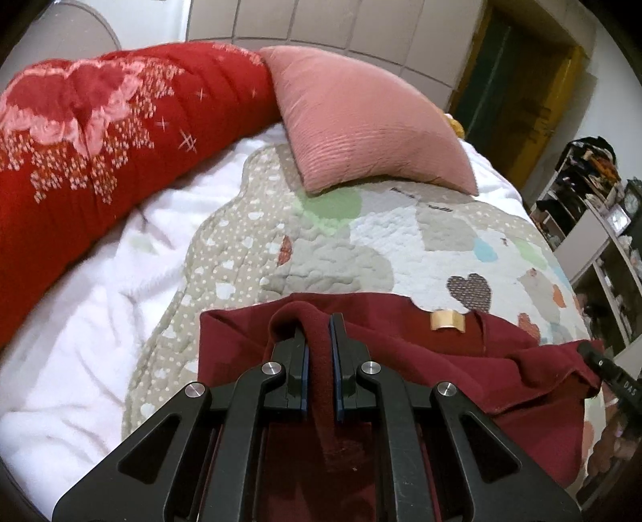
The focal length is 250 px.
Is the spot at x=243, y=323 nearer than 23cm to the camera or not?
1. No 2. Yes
2

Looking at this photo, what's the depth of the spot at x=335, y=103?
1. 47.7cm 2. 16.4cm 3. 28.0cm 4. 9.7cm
3

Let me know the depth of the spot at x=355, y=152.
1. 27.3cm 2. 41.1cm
1

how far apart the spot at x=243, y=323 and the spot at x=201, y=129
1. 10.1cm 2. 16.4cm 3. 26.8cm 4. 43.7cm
3

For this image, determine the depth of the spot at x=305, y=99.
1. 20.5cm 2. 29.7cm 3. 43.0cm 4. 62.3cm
2

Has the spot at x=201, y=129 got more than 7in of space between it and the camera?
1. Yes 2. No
1

